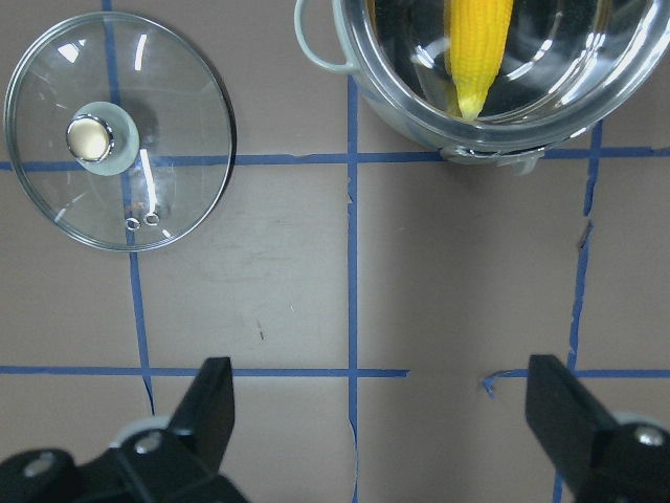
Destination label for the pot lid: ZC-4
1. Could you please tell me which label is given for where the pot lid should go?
ZC-4
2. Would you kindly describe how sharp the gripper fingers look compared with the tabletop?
Blurrier than the tabletop
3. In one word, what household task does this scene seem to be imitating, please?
Cooking
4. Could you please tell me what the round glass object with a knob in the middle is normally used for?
Covering a pot or pan
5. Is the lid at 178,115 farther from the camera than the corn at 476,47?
yes
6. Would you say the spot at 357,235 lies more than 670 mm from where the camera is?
no
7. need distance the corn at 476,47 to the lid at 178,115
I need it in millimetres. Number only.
296
